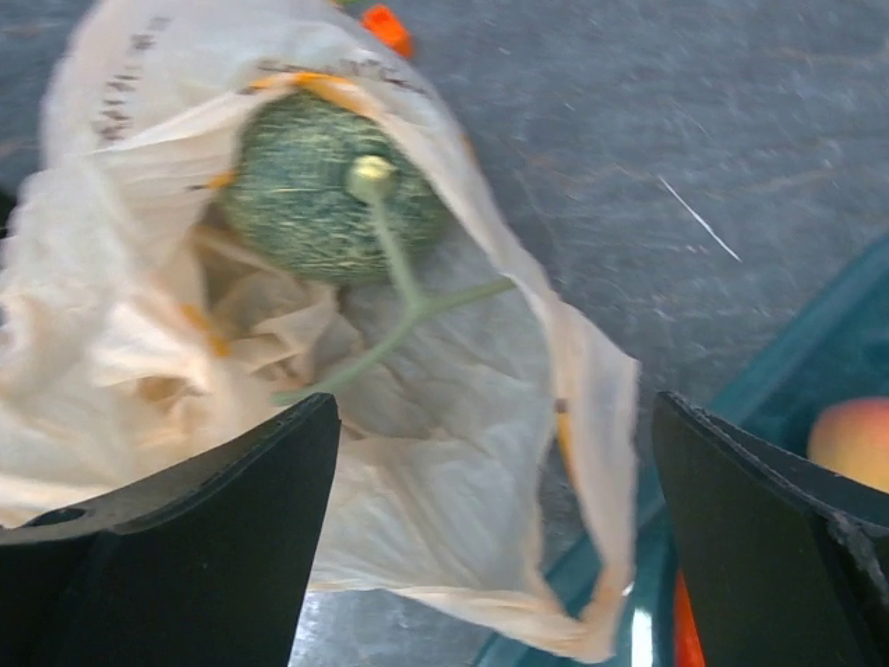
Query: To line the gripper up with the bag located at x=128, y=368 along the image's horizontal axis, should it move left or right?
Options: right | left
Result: left
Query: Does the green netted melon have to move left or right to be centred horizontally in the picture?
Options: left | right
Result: right
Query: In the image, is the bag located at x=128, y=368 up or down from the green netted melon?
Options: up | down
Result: down
